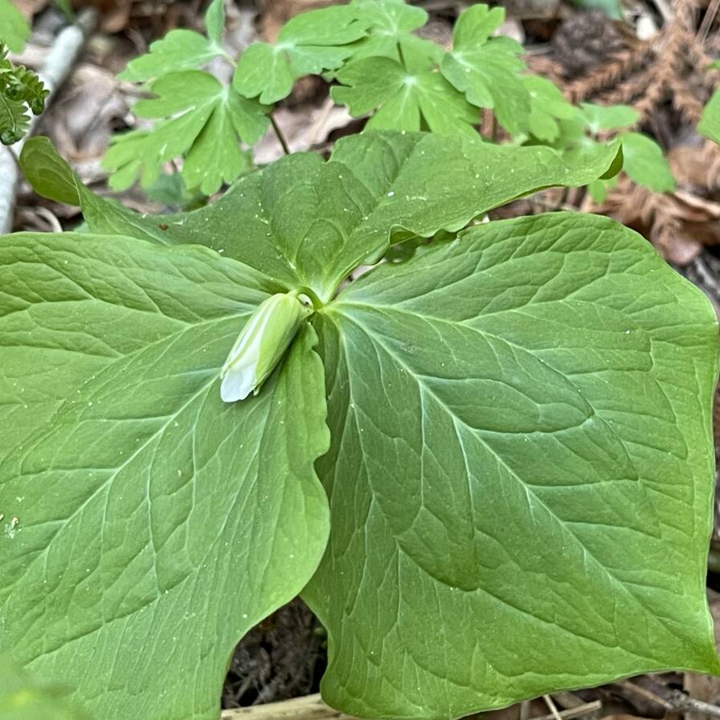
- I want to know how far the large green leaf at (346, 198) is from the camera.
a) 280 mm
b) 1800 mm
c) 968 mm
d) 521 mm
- a
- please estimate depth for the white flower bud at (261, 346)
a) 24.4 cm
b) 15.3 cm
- a
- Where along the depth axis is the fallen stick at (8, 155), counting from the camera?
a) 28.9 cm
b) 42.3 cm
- b
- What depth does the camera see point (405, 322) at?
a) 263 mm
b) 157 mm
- a
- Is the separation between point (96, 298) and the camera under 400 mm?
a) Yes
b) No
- a
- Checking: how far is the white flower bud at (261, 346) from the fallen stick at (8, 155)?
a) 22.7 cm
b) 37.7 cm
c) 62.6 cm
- a
